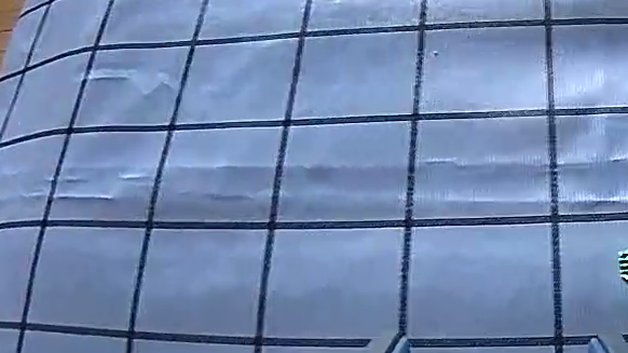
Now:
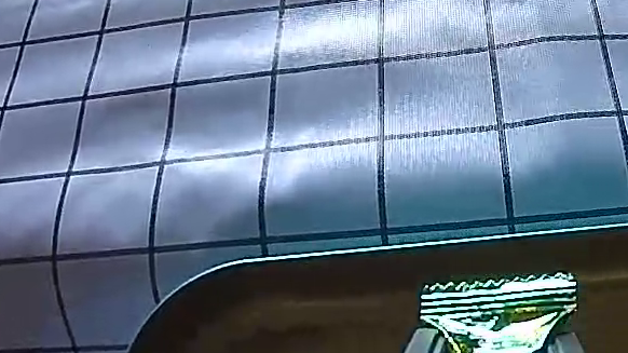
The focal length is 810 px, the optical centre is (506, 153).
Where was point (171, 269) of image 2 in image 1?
out of view
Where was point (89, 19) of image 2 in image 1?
[230, 313]
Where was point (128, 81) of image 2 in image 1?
out of view
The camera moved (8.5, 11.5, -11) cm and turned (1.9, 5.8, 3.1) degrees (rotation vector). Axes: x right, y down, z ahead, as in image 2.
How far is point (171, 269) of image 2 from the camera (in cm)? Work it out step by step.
Same point in image 1: out of view, so can't triangulate
Estimated depth ≈ 25.3 cm
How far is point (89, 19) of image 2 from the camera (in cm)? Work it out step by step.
Same point in image 1: (230, 313)
Lens distortion: too large to triangulate
Estimated depth ≈ 31.5 cm
